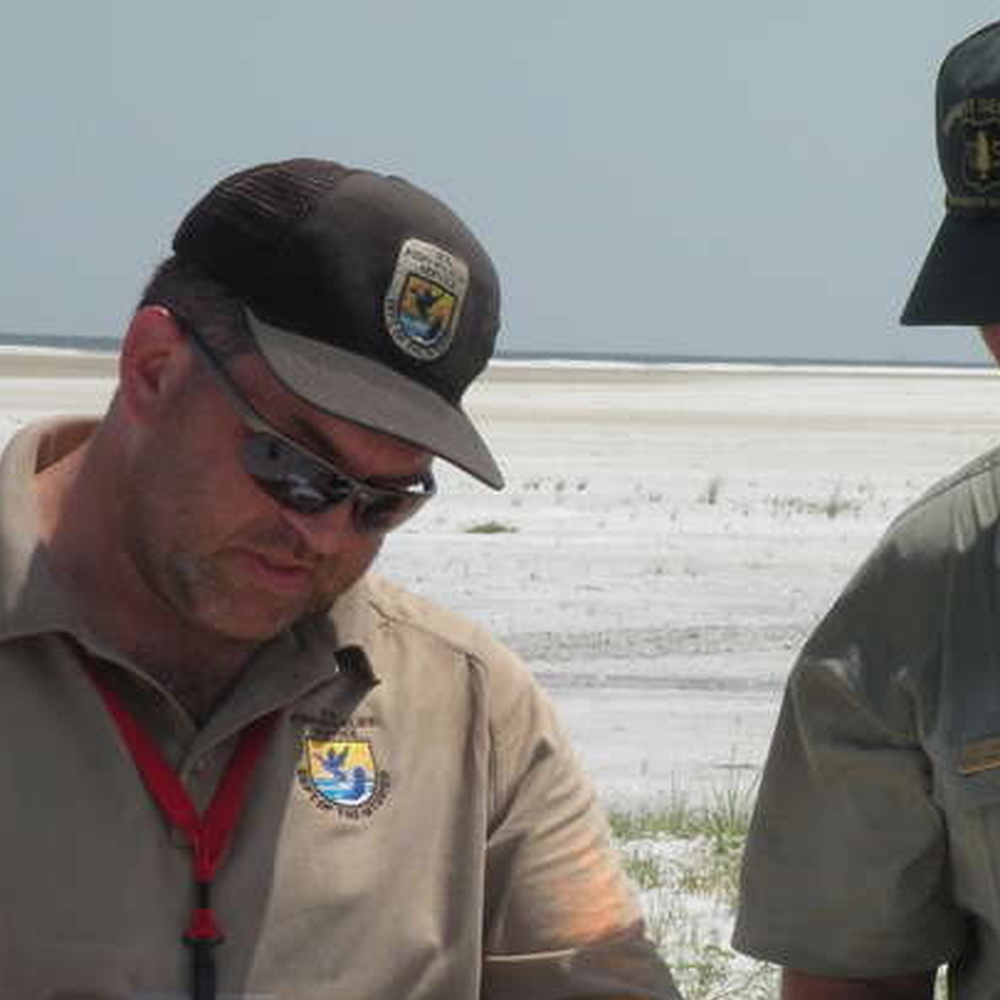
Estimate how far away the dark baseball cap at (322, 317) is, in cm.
361.0
